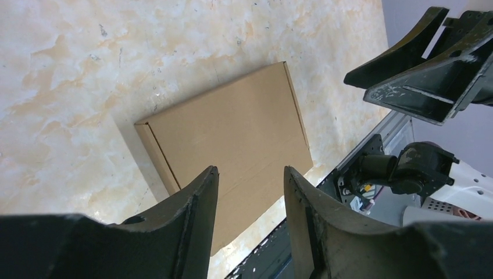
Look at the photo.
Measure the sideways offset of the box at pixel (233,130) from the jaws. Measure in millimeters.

left by 19 mm

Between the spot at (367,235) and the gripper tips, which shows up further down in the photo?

the spot at (367,235)

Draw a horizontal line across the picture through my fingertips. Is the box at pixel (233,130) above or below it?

above

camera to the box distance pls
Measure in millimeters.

281 mm

